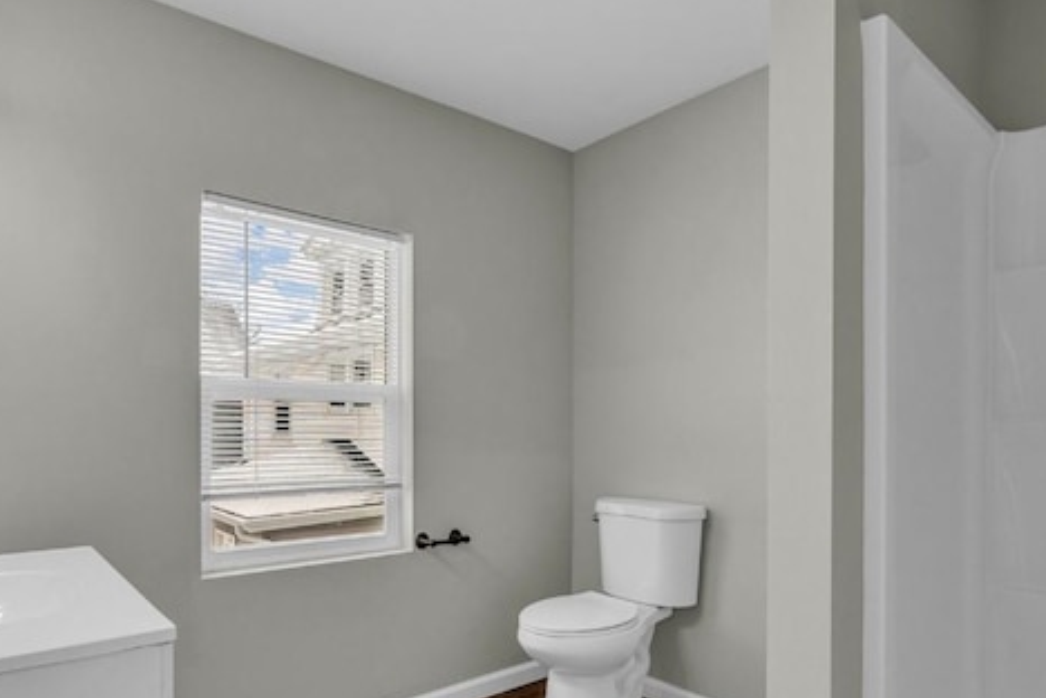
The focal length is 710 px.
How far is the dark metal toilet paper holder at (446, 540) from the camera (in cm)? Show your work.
Edges: (415, 542), (470, 536)
Physical size ≈ 21.5 cm
Size in pixels = sqrt((470 - 415)^2 + (542 - 536)^2) = 55 px
Distance = focal length * physical size / size in pixels = 710 * 21.5 / 55 = 277.5 cm
